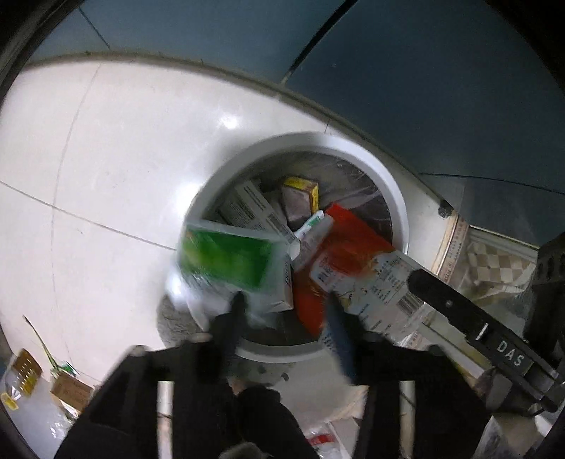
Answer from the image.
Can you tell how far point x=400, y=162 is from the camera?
Approx. 16.8 inches
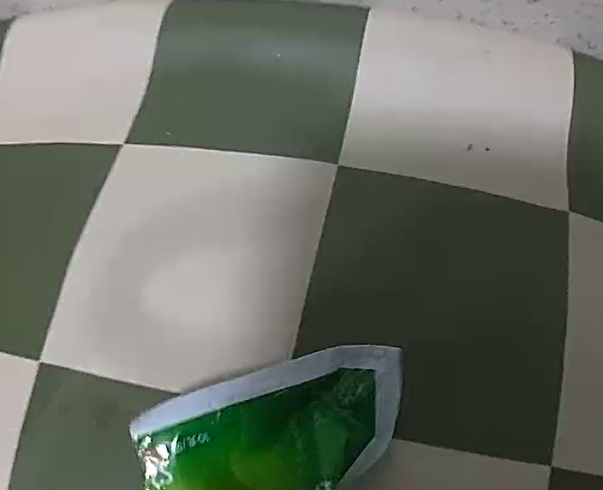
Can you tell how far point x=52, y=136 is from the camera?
Approx. 9.1 inches
